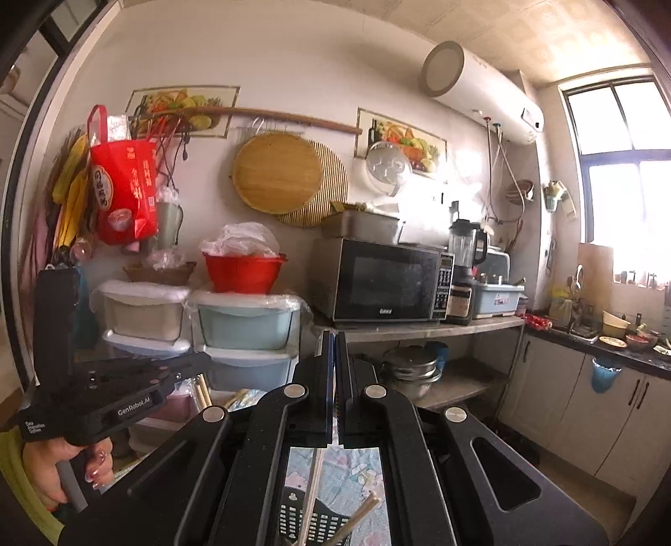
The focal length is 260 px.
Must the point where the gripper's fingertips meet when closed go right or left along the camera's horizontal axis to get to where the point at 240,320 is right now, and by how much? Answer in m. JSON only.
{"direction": "left", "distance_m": 0.274}

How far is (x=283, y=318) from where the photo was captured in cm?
77.4

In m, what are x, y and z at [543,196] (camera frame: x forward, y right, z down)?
(1.247, 1.422, -0.541)

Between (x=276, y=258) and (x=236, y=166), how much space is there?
18.87 inches

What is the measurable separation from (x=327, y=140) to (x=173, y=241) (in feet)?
2.641

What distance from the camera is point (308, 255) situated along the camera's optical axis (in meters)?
1.099

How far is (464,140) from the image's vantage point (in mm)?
1325

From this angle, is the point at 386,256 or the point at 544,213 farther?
the point at 544,213

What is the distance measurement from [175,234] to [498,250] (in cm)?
164.2

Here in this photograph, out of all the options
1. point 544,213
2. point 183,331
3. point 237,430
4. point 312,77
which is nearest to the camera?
point 237,430

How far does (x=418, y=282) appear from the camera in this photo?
87.8cm

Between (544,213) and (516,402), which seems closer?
(516,402)

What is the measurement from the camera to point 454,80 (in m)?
0.914

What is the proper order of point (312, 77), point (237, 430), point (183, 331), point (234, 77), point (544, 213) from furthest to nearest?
point (544, 213)
point (312, 77)
point (234, 77)
point (183, 331)
point (237, 430)

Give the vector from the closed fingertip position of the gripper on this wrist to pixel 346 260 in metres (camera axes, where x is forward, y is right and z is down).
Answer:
(0.648, 0.039, -0.086)

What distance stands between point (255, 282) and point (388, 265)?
16.74 inches

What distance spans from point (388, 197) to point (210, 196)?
0.811 m

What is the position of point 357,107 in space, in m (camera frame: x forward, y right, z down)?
(1.097, 0.123, -0.850)

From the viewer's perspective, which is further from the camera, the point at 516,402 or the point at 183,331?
the point at 516,402

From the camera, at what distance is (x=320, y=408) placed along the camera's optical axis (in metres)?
0.077

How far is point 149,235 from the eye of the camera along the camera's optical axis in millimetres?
801

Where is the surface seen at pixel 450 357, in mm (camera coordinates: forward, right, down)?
(1444, 734, 508)

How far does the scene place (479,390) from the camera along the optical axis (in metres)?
1.051

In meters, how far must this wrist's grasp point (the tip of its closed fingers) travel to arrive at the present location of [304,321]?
0.711

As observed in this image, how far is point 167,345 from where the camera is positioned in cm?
67.3

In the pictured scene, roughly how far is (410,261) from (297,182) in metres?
0.560

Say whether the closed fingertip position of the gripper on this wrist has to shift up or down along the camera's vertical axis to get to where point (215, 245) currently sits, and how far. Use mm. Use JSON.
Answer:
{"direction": "up", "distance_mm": 135}
